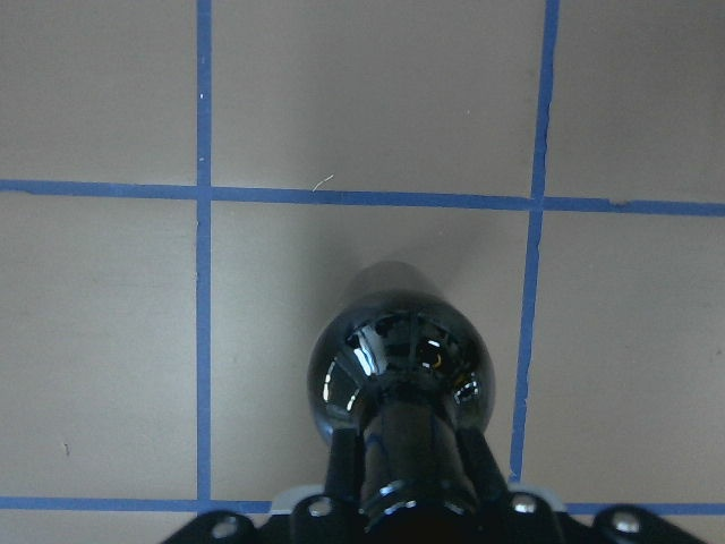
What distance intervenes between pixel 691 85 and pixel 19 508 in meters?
0.59

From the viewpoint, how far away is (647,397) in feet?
1.33

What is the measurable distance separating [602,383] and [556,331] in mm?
56

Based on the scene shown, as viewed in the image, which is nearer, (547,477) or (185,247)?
(185,247)

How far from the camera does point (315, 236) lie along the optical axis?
38.2cm

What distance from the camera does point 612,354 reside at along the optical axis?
401 mm

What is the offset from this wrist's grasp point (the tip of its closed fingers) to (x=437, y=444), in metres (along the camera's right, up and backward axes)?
(0.007, 0.012, 0.020)

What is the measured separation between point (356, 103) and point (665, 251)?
25.4 cm

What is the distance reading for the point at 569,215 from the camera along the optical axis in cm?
38.6

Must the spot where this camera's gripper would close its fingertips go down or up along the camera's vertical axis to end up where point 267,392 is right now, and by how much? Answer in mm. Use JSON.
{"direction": "down", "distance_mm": 33}

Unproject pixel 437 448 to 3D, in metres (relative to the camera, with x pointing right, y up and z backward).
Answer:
(0.019, -0.047, -0.139)

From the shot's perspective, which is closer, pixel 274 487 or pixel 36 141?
pixel 36 141

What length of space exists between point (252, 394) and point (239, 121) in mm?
200

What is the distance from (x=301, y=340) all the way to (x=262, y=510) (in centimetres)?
13.9

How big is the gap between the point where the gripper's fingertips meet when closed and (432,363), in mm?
39

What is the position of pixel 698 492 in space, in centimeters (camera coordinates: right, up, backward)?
(26.6, -17.8, -41.8)

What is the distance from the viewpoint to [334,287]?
0.39 meters

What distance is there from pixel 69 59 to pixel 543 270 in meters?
0.37

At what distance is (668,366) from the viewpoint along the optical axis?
1.325 ft

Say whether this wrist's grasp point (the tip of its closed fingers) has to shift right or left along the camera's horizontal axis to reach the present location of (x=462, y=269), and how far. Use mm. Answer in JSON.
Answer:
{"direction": "right", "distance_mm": 59}

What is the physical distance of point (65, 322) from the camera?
0.38m

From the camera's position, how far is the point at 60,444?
39.5 cm

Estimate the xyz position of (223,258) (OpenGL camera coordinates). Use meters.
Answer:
(-0.105, 0.009, -0.381)

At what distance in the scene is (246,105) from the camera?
0.37 m

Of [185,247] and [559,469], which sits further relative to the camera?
[559,469]
